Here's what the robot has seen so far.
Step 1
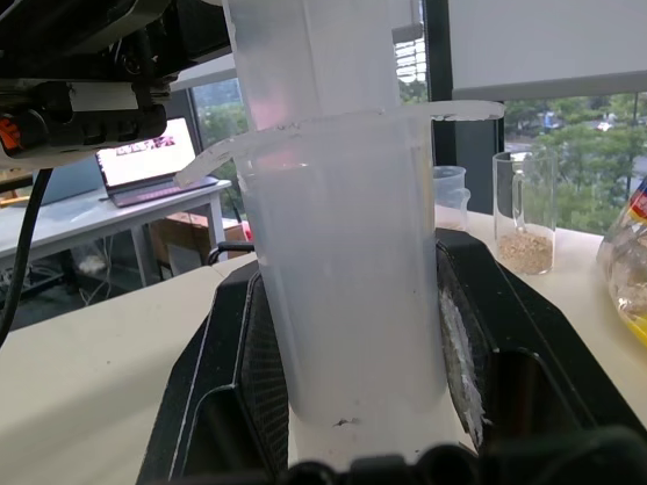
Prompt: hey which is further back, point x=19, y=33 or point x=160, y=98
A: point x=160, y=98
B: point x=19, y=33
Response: A: point x=160, y=98

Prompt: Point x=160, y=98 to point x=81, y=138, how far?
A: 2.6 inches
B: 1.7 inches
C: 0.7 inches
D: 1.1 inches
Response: D: 1.1 inches

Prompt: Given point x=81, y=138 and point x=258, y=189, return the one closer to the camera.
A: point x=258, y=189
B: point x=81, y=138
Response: A: point x=258, y=189

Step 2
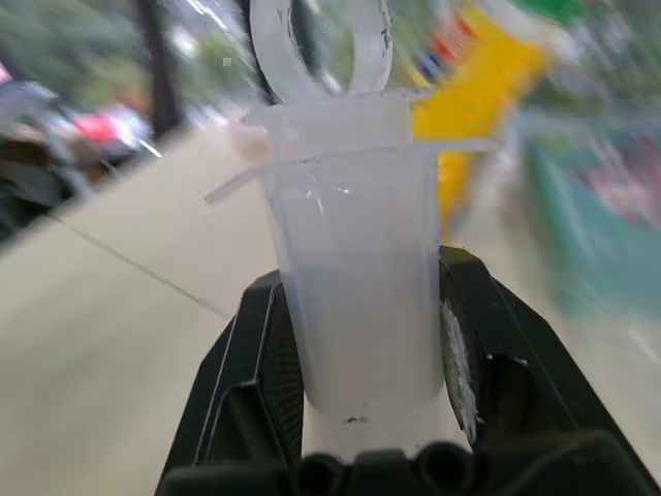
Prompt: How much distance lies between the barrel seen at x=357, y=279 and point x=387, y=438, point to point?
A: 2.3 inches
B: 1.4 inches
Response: B: 1.4 inches

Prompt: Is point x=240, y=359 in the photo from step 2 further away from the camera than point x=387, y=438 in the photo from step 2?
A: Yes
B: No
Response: B: No

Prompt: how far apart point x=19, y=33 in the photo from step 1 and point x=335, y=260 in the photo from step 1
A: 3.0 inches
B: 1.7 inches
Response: A: 3.0 inches

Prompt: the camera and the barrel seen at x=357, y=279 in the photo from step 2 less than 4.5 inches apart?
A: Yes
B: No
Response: A: Yes

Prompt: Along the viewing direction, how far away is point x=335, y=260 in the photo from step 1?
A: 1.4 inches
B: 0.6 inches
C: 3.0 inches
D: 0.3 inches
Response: C: 3.0 inches

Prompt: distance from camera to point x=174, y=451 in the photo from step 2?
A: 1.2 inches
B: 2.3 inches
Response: B: 2.3 inches

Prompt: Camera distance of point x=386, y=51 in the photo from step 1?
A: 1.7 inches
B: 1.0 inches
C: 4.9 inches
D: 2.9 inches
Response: D: 2.9 inches

